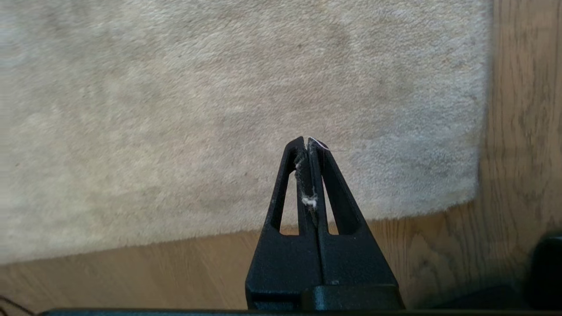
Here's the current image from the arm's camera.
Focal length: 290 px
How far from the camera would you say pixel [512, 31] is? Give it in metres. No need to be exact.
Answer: 0.34
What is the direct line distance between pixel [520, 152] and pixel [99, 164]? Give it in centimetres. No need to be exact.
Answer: 65
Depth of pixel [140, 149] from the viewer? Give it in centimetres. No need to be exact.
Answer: 46
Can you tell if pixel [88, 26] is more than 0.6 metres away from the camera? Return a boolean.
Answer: false
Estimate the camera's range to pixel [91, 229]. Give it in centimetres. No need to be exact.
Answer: 56
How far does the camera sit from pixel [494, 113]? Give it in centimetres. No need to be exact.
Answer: 38
